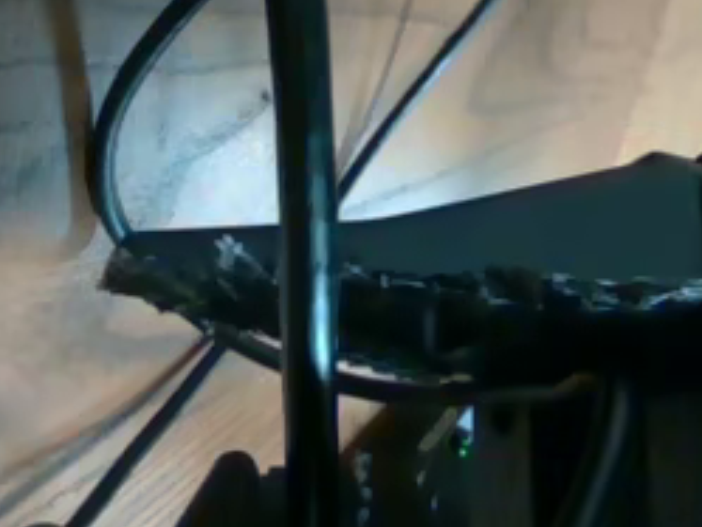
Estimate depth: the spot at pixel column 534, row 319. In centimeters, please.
Relative to the camera, the spot at pixel column 534, row 319 sits at a depth of 12.4cm.
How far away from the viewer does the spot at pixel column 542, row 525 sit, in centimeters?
The spot at pixel column 542, row 525 appears at a camera distance of 14.8cm.
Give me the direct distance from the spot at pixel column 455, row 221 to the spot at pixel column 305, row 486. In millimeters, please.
The Euclidean distance from the spot at pixel column 455, row 221 to the spot at pixel column 305, row 486 measures 47mm.
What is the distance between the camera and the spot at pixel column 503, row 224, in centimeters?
Relative to the camera, the spot at pixel column 503, row 224 sits at a depth of 12.0cm.
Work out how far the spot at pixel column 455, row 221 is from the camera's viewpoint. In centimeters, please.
The spot at pixel column 455, row 221 is at a depth of 11.9cm.
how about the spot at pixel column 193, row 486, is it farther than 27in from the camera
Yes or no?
no
